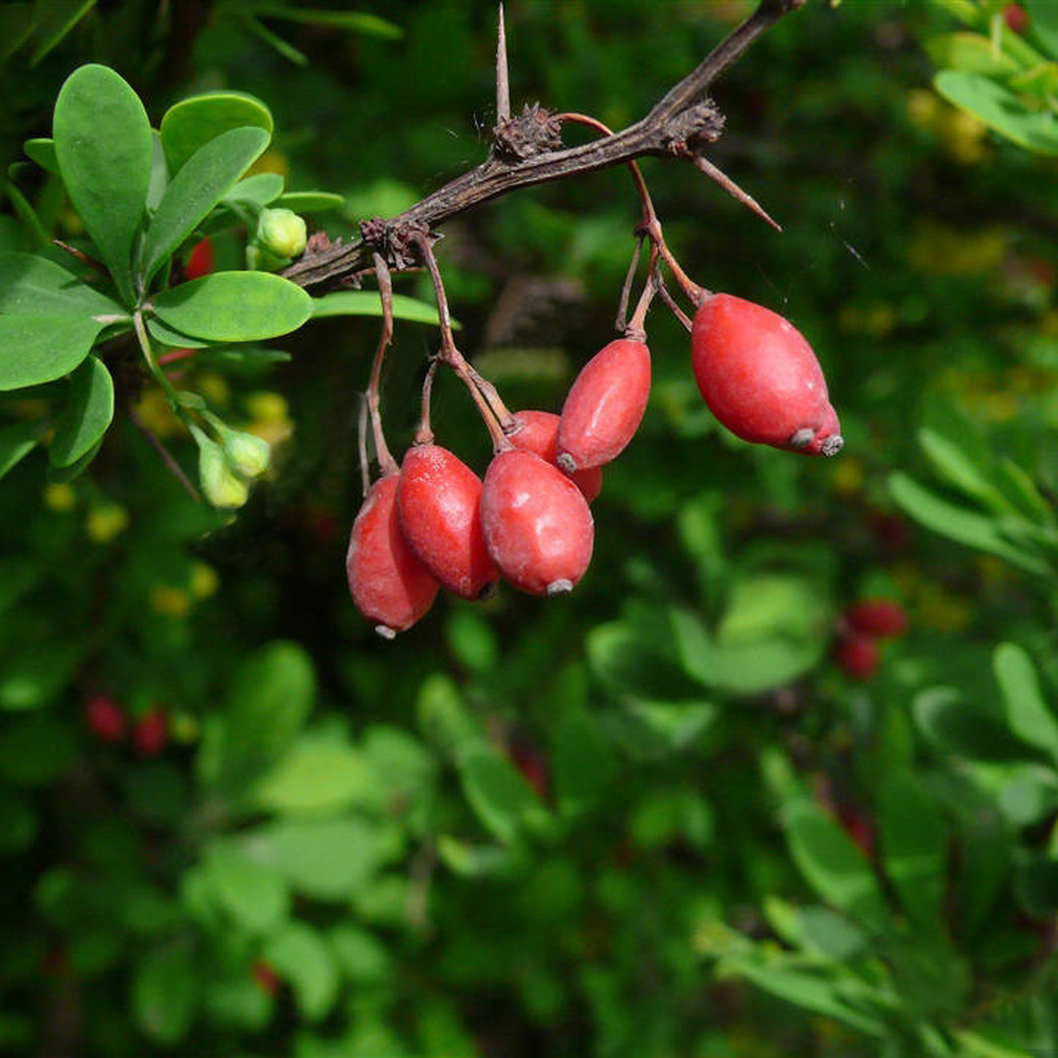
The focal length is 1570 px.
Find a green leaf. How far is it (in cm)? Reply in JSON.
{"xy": [106, 161], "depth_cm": 9.8}
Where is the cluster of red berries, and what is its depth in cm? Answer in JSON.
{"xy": [567, 465], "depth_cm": 9.9}
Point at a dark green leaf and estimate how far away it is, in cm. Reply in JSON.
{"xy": [15, 348], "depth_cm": 9.6}
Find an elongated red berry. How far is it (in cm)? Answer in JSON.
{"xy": [386, 564], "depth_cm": 10.1}
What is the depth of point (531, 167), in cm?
9.4
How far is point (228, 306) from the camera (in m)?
0.098
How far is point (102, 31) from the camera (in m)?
0.125
